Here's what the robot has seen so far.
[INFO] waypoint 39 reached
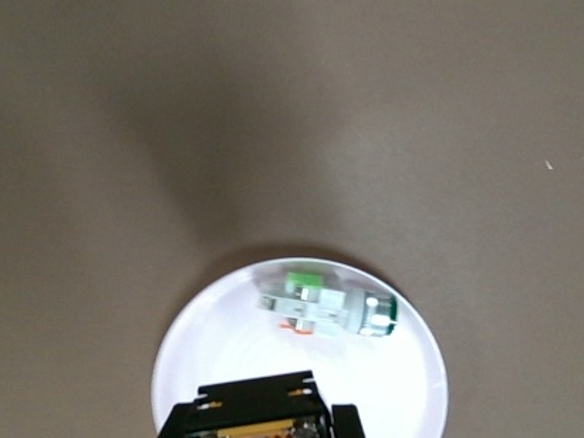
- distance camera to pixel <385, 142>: 13.2 inches.
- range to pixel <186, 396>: 14.0 inches.
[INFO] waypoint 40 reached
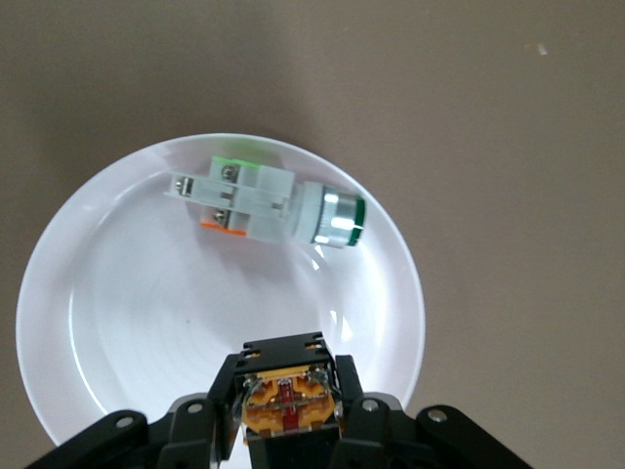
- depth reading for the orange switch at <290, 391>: 5.2 inches.
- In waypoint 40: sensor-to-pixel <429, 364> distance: 8.1 inches.
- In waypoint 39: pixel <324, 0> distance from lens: 12.9 inches.
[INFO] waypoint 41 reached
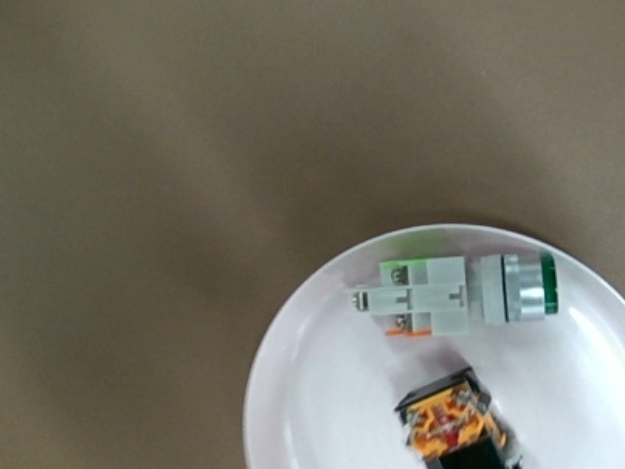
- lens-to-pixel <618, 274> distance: 9.2 inches.
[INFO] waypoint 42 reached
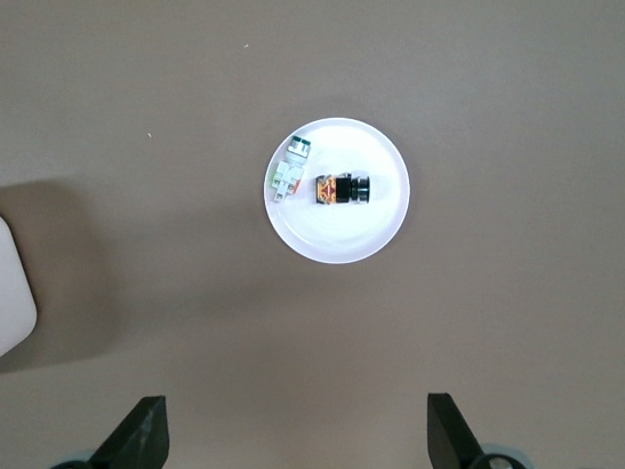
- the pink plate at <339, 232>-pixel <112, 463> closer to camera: Pixel <112, 463>.
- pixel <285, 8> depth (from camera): 21.2 inches.
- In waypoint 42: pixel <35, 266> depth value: 24.4 inches.
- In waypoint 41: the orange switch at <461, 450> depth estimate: 9.0 inches.
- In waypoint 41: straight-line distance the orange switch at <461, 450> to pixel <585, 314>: 2.9 inches.
